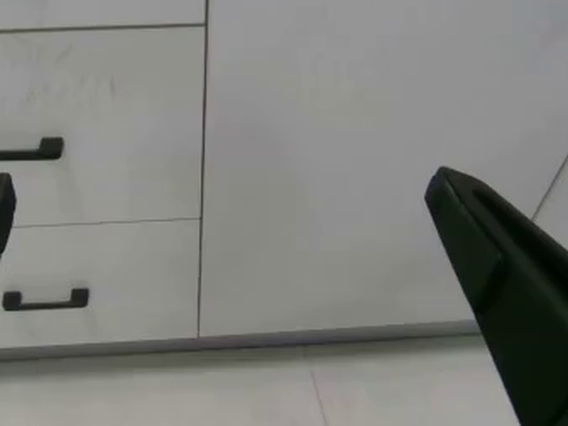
camera depth of the surface at (200, 34)	471 millimetres
measured distance the surface at (443, 384) to the surface at (109, 173)	603 millimetres
camera-to-surface at (129, 325) distance	697 millimetres
closest to lens, the surface at (489, 301) or the surface at (230, 60)	the surface at (489, 301)
depth offset the surface at (443, 384) relative to the surface at (109, 173)	328 millimetres
the surface at (465, 132) depth from viewpoint	606 millimetres
distance between the surface at (230, 60) and the surface at (129, 325)	381 millimetres
